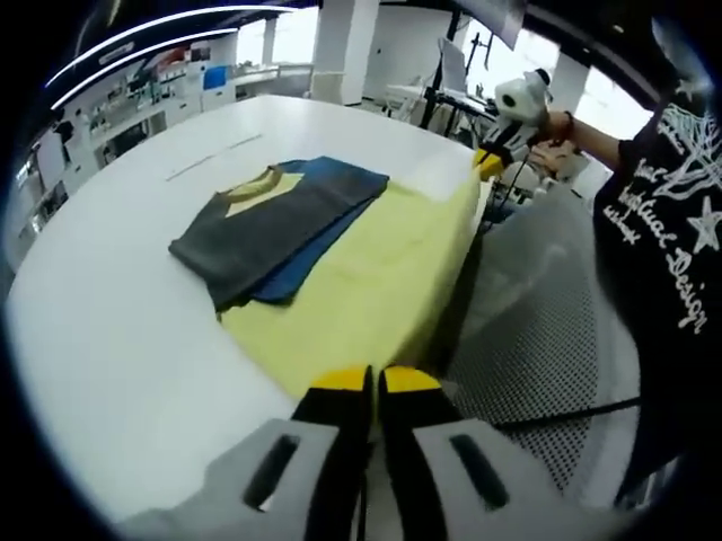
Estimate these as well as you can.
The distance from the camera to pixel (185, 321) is 0.191 meters.
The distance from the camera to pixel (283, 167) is 0.395 meters.
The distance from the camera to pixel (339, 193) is 0.358 meters.
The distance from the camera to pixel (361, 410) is 0.077 meters.
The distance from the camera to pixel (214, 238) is 0.262 meters.
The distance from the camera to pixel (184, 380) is 0.153 meters.
